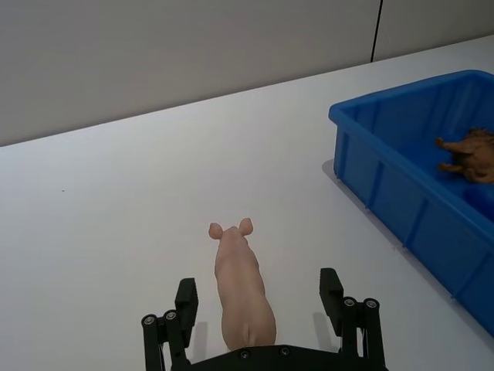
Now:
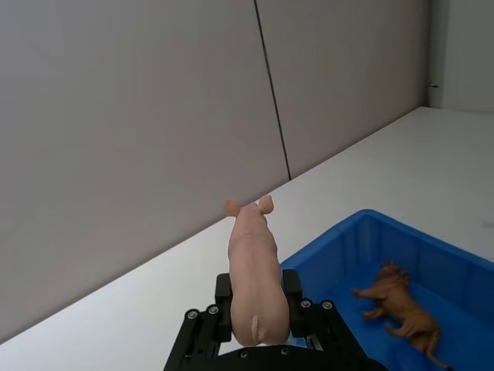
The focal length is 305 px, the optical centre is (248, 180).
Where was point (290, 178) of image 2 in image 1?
[372, 60]
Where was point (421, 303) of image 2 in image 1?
out of view
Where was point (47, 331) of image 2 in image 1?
[113, 125]
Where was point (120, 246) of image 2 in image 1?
[189, 71]
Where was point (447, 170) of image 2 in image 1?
out of view
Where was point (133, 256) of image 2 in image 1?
[199, 88]
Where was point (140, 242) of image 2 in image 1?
[209, 74]
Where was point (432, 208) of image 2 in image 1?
out of view
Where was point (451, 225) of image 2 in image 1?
out of view
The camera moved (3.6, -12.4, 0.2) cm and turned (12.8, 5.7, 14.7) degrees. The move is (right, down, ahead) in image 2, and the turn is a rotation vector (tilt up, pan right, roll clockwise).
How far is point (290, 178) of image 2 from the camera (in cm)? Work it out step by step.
Match in image 1: (372, 60)
Lens distortion: small
With the camera's turn undone = (372, 60) rotated by (-12.8, -5.7, -14.7) degrees = (309, 114)
Disparity in y = 114 - 178 = -64 px
Pixels from centre = 114 - 180 = -66 px
Depth = (focal length × move down - pixels from centre × move ahead) / disparity = (305 × (-12.4) - (-66) × 0.2) / (-64) = (-3782 - (-13.2)) / (-64) = -3768.8 / (-64) = 58.9 cm
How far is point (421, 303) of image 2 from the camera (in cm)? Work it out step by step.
Match in image 1: out of view, so can't triangulate
Depth by eye ≈ 30.7 cm
